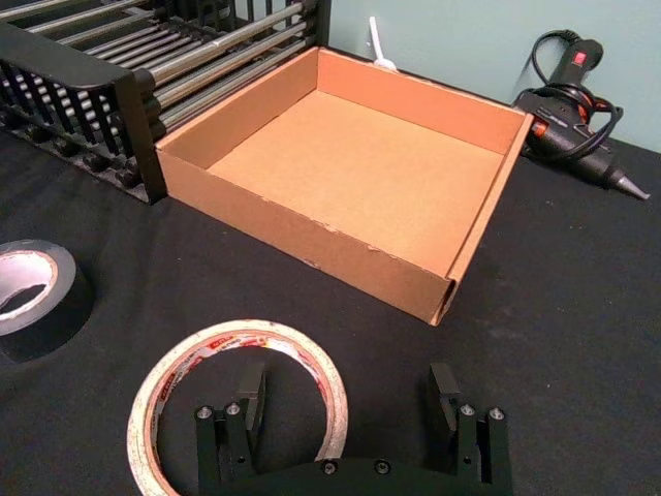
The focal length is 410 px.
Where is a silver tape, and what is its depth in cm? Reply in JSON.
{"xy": [62, 311], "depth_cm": 19.3}
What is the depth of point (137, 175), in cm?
27.2
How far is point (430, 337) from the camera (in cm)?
21.8
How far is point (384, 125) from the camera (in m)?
0.36
